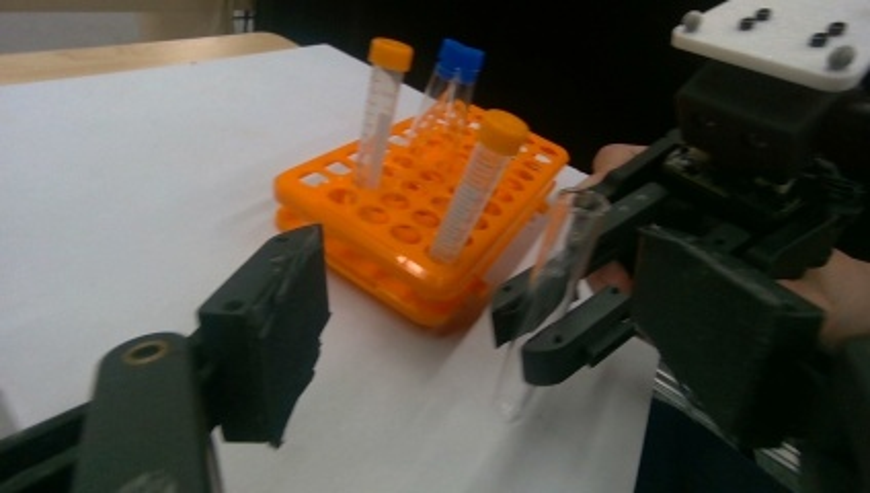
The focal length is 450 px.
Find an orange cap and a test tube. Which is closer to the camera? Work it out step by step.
Orange cap: pixel (503, 132), depth ≈ 18.7 cm
Test tube: pixel (390, 54), depth ≈ 22.7 cm
Compare the depths: 18.7 < 22.7
Closer: orange cap
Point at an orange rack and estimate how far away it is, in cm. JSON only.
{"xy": [382, 220], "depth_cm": 25.8}
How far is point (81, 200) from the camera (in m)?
0.266
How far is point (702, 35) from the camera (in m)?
0.155
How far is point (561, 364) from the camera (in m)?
0.141
